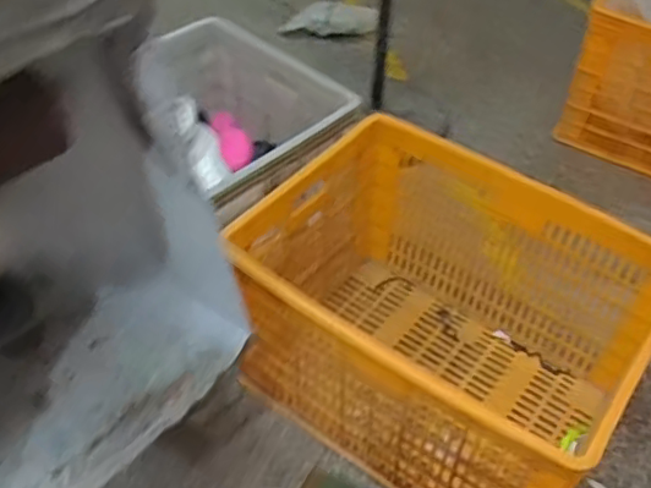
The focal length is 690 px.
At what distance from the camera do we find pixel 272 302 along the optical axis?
3.625 ft

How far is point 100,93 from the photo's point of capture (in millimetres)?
838

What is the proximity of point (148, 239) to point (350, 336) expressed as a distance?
1.045 feet

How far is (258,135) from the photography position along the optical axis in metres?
1.71

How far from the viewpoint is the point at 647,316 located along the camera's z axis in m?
1.24

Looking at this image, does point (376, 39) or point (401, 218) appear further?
point (376, 39)

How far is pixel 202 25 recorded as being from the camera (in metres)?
1.54

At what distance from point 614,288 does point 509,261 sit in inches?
8.68

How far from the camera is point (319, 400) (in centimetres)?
122.9

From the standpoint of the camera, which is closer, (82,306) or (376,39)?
(82,306)

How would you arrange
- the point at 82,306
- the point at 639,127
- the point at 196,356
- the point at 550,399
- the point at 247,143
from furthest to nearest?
the point at 639,127 > the point at 247,143 > the point at 550,399 > the point at 82,306 > the point at 196,356

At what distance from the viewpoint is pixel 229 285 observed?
97.3cm

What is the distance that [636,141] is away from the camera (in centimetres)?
184.4

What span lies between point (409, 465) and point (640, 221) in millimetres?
1053

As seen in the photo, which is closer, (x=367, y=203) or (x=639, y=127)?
(x=367, y=203)

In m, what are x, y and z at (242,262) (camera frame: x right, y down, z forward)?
(-0.125, 0.029, 1.066)

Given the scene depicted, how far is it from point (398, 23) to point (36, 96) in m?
1.69

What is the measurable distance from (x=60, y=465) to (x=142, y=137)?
1.347ft

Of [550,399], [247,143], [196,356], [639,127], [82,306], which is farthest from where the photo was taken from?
[639,127]

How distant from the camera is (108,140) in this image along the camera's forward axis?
88.3 cm

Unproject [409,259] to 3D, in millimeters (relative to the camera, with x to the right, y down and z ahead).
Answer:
(191, 37, 1555)

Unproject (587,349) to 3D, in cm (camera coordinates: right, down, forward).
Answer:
(53.9, 21.6, 138.1)

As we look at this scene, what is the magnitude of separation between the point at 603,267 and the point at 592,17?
747mm
